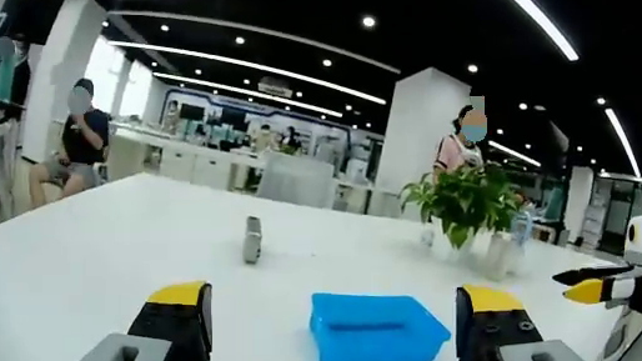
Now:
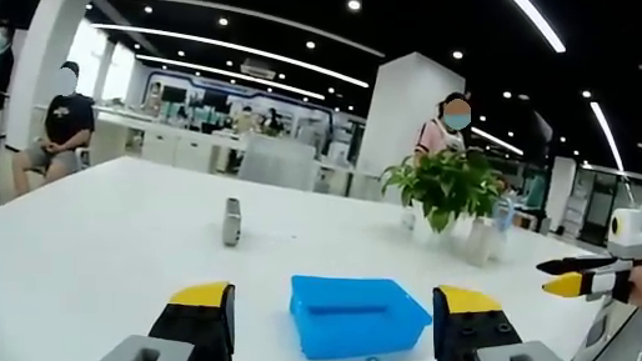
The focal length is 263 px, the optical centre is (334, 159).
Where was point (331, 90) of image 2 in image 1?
[349, 107]
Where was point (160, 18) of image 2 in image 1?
[177, 36]
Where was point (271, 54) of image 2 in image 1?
[288, 72]
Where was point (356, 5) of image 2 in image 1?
[371, 22]
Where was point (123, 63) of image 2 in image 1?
[140, 80]
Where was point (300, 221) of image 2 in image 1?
[320, 239]
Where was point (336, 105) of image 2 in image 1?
[354, 122]
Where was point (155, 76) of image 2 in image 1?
[173, 94]
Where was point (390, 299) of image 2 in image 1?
[409, 315]
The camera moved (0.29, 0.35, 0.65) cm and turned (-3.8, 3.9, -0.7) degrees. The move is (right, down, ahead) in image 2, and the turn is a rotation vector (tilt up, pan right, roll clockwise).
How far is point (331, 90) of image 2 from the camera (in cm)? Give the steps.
Same point in image 1: (349, 107)
Lens distortion: small
Without the rotation = (349, 107) rotated by (3.8, -3.9, 0.7) degrees = (332, 89)
Shift in x = 332 − 331 = 1 px, too small to triangulate
Depth by eye ≈ 529.4 cm
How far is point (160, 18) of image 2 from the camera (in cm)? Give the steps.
Same point in image 1: (177, 36)
Lens distortion: too large to triangulate
Depth by eye ≈ 363.3 cm
